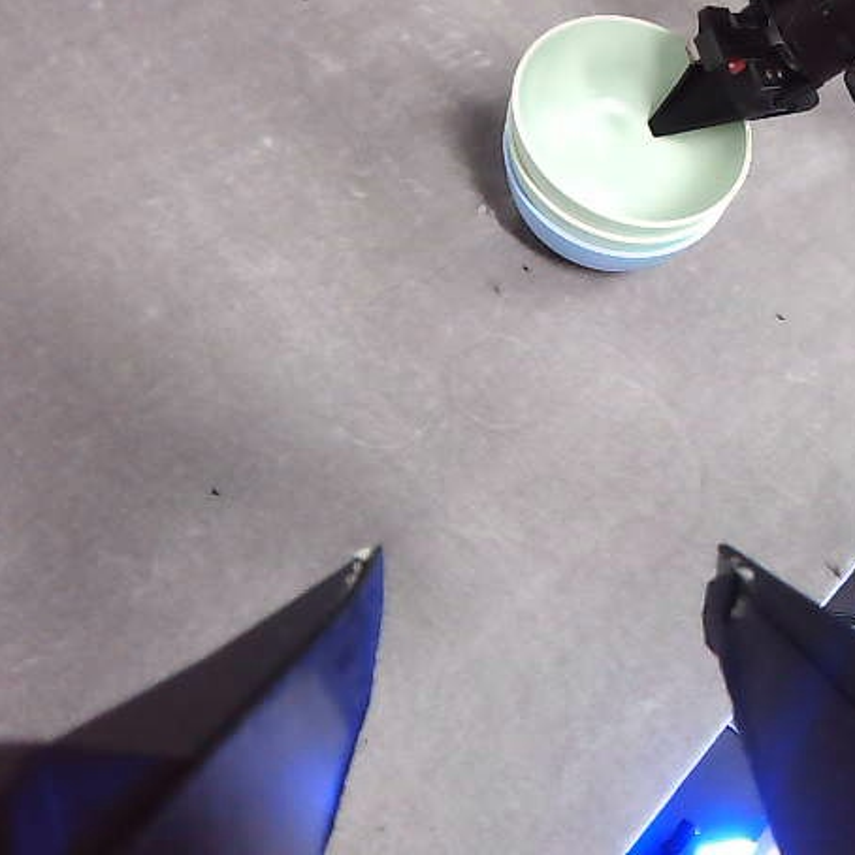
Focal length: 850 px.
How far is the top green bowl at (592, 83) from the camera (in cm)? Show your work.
Actual size ≈ 13.6 cm
Opposite edges: (550, 30), (691, 223)
Size in pixels = √((691 − 550)² + (223 − 30)²) = 239 px
Distance from the camera = focal length × actual size / size in pixels = 850 × 13.6 / 239 = 48.4 cm
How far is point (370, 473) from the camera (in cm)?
44.0
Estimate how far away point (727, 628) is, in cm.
11.3
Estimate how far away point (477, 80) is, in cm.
57.2
